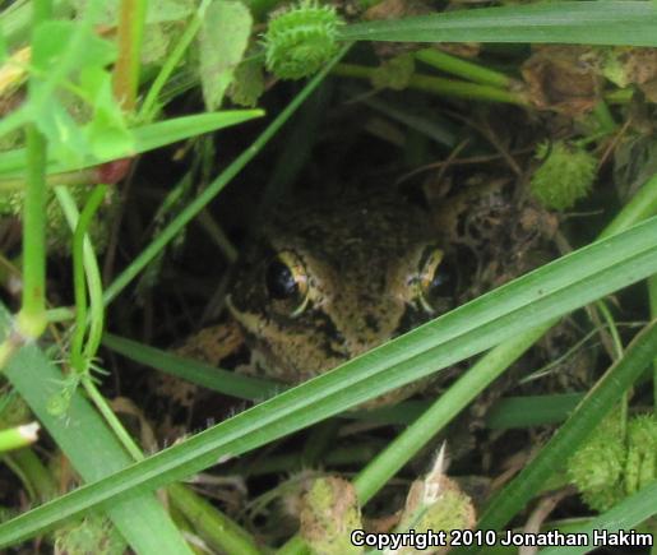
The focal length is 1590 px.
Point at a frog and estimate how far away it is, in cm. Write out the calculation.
Position in the image: (332, 286)
Endpoints: (179, 352), (436, 232)
Size in pixels = √((436 − 179)² + (352 − 232)²) = 284 px
Real size ≈ 3.2 cm
Distance from the camera = focal length × real size ÷ size in pixels = 1590 × 3.2 ÷ 284 = 17.9 cm
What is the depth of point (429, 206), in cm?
20.0
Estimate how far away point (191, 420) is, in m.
0.189
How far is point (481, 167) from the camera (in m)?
0.198
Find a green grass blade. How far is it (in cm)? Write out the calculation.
Position in the image: (214, 186)
Endpoints: (105, 301), (347, 46)
Size in pixels = √((347 − 105)² + (301 − 46)²) = 352 px
Real size ≈ 3.4 cm
Distance from the camera = focal length × real size ÷ size in pixels = 1590 × 3.4 ÷ 352 = 15.4 cm
